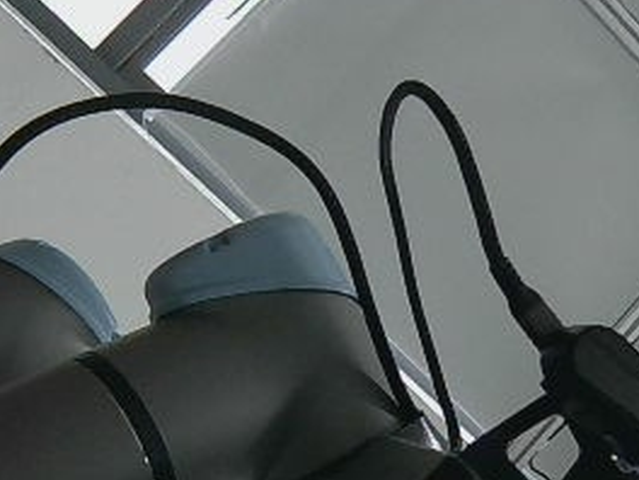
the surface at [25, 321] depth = 60 cm.
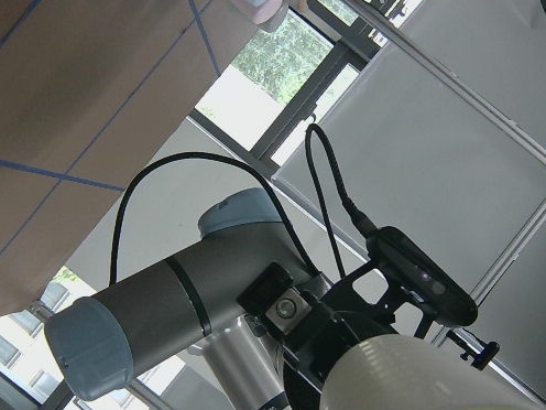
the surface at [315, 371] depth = 27 cm.
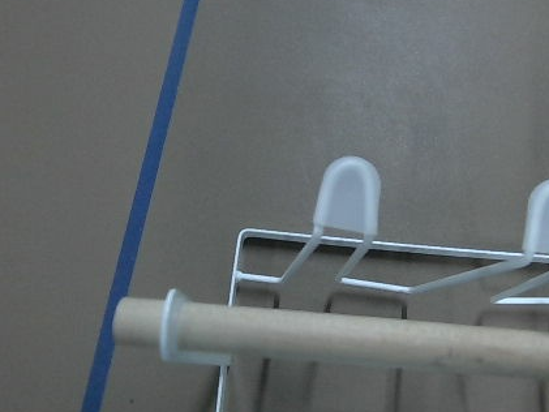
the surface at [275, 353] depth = 17 cm.
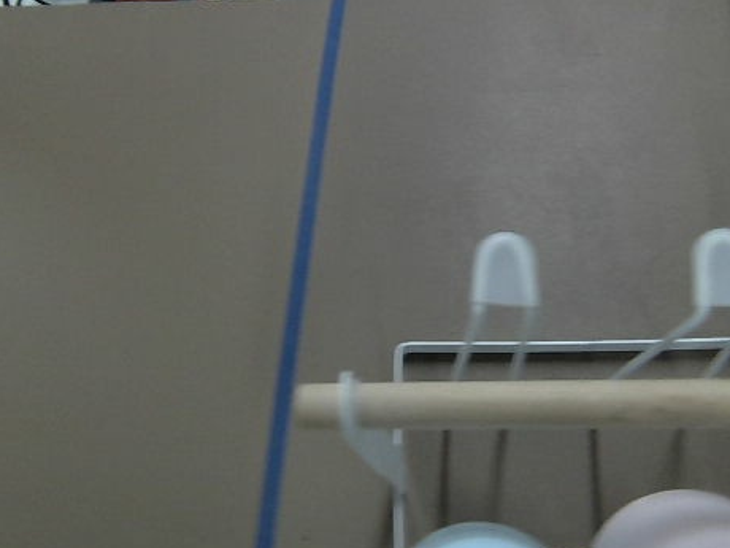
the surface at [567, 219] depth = 41 cm.
